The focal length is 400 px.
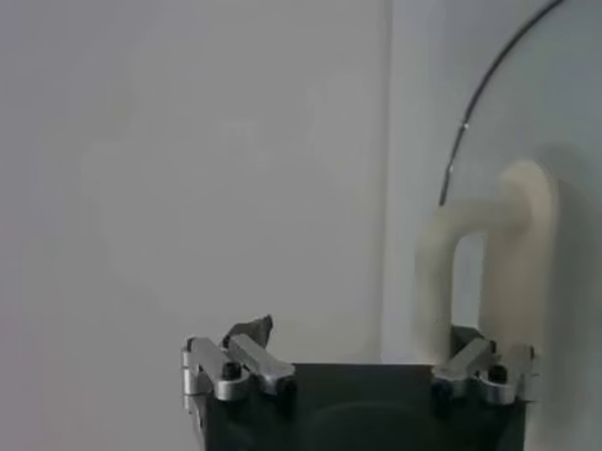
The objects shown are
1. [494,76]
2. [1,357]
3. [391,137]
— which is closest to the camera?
[494,76]

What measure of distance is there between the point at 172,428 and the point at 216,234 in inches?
10.79

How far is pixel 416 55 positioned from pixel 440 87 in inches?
2.61

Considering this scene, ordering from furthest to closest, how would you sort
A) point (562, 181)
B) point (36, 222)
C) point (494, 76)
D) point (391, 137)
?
point (36, 222) → point (391, 137) → point (494, 76) → point (562, 181)

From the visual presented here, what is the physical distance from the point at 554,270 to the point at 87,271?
0.487 m

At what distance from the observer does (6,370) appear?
1.703 feet

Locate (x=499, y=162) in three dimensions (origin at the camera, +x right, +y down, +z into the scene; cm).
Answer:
(11.5, -3.7, 22.4)

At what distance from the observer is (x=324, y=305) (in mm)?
514

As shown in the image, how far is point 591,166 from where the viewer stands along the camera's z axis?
156 millimetres

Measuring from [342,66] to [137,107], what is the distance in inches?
9.00

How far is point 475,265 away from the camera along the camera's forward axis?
0.269 meters

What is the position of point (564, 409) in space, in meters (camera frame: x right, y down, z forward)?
(0.123, 0.086, 0.175)

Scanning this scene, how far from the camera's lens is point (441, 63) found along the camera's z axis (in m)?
0.300

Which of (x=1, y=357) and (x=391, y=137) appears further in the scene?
(x=1, y=357)

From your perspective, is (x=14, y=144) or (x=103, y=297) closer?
(x=14, y=144)

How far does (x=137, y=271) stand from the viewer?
0.497 metres

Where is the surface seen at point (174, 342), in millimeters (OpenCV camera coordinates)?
(-157, 147, 520)

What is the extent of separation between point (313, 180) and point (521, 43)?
0.978 ft

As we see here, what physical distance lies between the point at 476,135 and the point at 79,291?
470 millimetres

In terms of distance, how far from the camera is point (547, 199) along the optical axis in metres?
0.159

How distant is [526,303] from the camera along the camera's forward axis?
0.183 metres

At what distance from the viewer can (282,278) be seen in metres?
0.504
